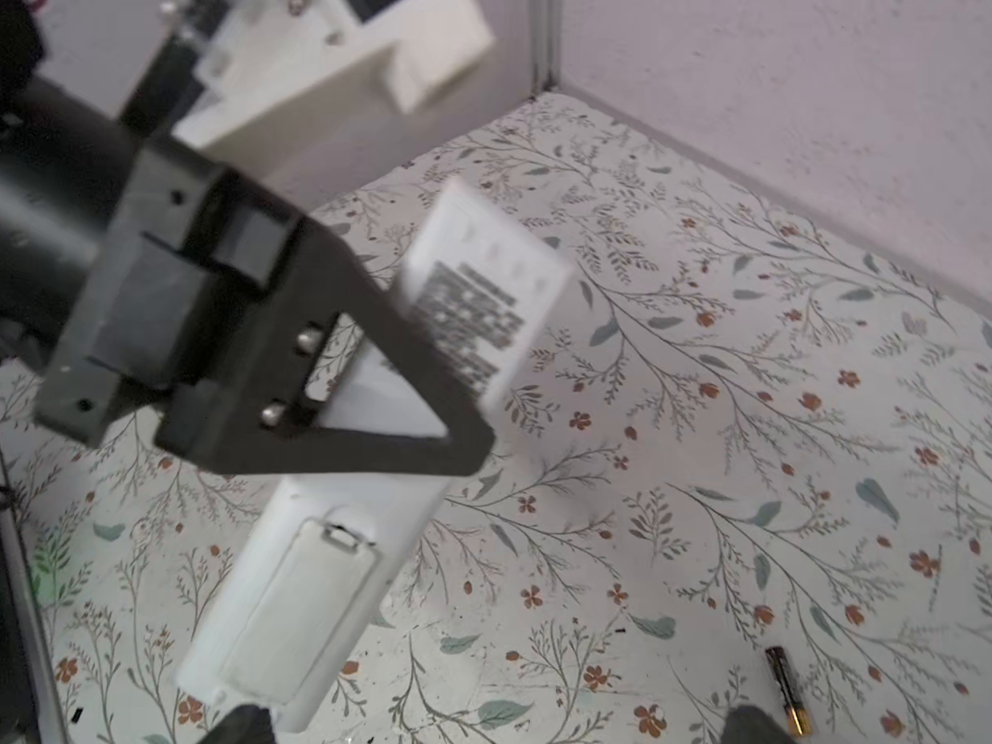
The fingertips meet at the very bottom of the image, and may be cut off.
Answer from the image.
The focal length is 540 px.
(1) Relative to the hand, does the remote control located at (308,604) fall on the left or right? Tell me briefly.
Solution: The remote control located at (308,604)? left.
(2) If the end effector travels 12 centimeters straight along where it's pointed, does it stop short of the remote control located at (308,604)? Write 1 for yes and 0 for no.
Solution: 0
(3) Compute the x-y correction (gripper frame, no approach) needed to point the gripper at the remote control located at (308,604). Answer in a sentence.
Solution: Move 5.9 centimeters left and 3.7 centimeters down.
